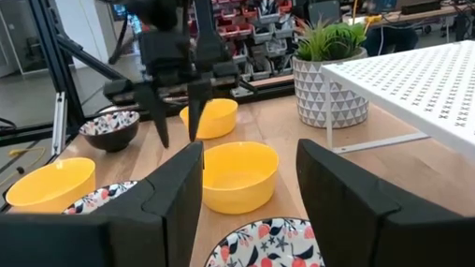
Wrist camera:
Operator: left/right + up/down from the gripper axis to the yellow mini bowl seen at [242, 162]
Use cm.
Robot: Right: 2.3 centimeters, down: 18.6 centimeters.
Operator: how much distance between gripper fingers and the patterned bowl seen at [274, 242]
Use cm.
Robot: 19.4 centimeters.
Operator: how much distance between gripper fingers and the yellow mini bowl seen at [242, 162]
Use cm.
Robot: 34.5 centimeters.
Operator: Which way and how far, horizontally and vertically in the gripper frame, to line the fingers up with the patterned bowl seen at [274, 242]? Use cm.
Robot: Right: 3.8 centimeters, down: 15.5 centimeters.
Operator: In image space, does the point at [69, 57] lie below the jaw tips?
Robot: No.
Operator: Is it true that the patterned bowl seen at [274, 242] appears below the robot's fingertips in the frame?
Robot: Yes.
